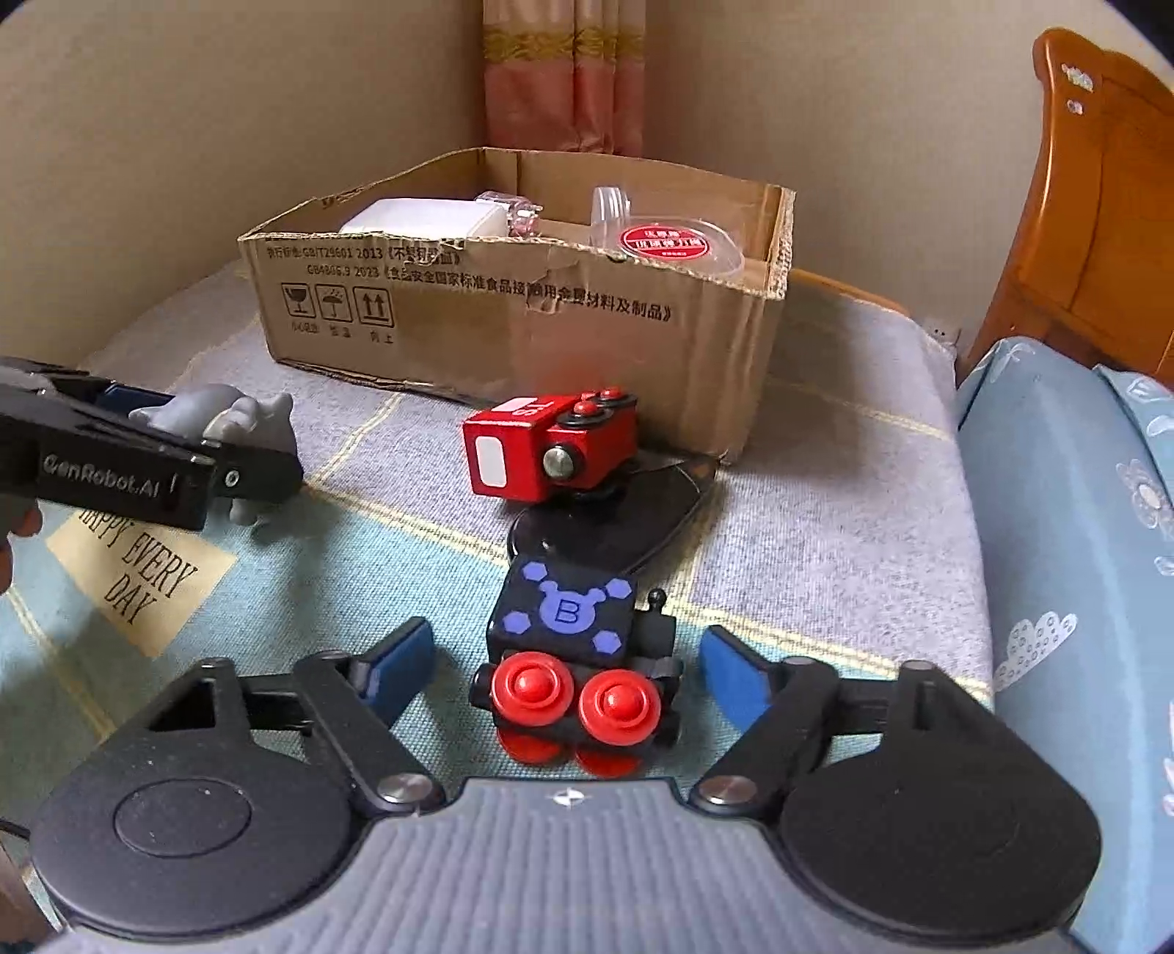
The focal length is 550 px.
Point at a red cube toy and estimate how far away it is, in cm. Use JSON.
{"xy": [527, 448], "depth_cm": 17.4}
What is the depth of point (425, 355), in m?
0.229
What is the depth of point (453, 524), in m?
0.196
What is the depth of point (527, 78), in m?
0.596
